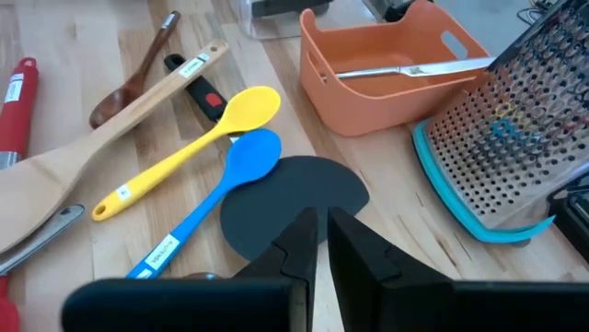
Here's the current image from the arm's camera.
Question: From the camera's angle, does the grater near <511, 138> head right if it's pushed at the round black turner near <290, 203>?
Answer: No.

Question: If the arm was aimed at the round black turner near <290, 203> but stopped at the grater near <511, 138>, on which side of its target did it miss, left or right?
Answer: Right.

